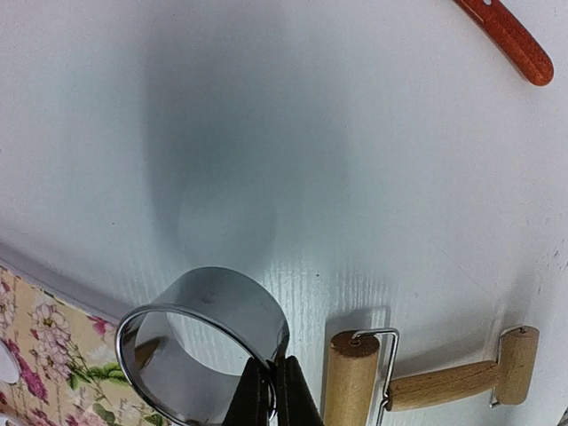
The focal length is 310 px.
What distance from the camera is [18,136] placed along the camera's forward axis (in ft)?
0.487

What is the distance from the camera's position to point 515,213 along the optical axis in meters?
0.170

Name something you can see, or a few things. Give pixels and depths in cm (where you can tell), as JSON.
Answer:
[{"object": "metal ring cutter", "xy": [203, 342]}, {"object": "wooden rolling pin", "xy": [416, 378], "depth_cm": 17.3}, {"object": "red-handled scraper", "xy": [505, 36], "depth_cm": 13.6}]

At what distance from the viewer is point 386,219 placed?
16.7cm

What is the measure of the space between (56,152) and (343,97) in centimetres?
17.4

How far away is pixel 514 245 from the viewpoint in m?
0.174

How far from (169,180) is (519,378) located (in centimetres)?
28.3

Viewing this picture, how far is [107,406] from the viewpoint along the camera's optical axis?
18.0 cm

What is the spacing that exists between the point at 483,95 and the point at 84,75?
24.7 centimetres

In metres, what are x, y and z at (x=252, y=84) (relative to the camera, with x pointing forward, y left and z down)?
(0.152, 0.013, -0.068)

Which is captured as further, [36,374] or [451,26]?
[36,374]

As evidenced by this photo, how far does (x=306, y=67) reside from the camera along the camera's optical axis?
0.496 ft

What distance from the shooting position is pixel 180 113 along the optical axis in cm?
15.3

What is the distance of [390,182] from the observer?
0.535 ft

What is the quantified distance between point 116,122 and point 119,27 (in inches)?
2.35

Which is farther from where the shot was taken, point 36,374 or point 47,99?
point 36,374

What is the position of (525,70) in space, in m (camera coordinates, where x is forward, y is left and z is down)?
(0.143, -0.167, -0.096)
